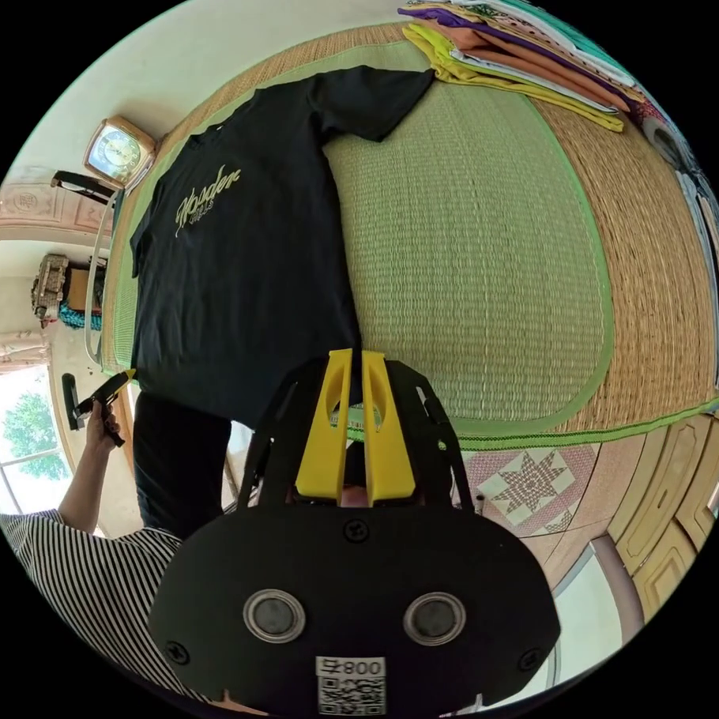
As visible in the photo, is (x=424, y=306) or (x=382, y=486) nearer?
(x=382, y=486)

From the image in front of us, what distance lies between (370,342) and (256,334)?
0.403 feet

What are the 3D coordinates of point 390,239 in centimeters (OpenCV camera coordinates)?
(2.8, -10.5, 17.7)

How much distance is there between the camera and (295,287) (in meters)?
0.204

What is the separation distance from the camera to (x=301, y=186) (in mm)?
196

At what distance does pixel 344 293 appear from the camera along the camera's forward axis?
19.1cm

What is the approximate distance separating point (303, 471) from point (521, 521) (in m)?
1.112

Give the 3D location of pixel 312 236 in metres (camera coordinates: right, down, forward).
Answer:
(-0.046, -0.121, 0.197)

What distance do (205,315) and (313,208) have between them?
18.8 cm

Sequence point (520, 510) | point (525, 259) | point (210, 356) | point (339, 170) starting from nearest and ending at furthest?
point (525, 259), point (339, 170), point (210, 356), point (520, 510)

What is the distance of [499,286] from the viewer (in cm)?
15.2

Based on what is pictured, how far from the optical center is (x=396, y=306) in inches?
7.07

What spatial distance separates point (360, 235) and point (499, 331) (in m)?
0.146

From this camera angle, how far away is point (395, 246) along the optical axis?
0.177 metres

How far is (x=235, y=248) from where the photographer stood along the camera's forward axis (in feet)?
0.731

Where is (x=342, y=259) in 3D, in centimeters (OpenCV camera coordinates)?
(-1.5, -9.1, 19.1)

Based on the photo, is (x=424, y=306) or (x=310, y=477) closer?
(x=310, y=477)

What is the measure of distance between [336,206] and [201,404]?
306 mm

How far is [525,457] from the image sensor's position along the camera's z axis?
61.6 cm

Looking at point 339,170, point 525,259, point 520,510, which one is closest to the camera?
point 525,259

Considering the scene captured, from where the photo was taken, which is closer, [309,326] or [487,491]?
[309,326]

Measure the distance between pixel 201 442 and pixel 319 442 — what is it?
42.9cm

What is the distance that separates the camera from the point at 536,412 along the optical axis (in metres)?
0.146
